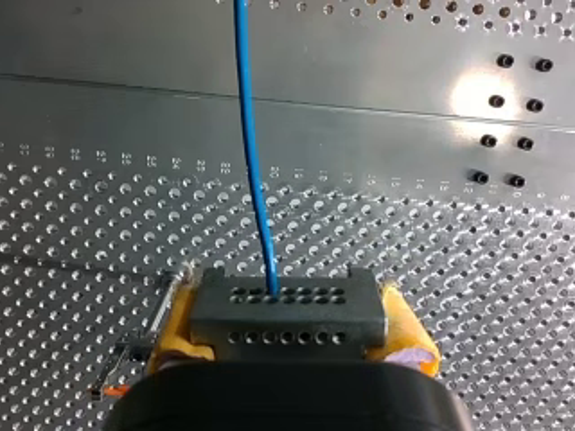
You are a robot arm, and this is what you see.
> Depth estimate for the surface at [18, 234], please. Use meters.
From the lens, the surface at [18, 234] is about 0.45 meters away.
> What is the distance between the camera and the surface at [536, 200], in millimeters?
The depth of the surface at [536, 200] is 452 millimeters.
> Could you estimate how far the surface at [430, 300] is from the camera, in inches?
From where the picture was taken, the surface at [430, 300] is about 19 inches away.
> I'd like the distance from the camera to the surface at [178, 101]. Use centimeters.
The surface at [178, 101] appears at a camera distance of 42 centimeters.
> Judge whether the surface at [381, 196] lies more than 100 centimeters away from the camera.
no
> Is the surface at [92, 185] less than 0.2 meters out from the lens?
no
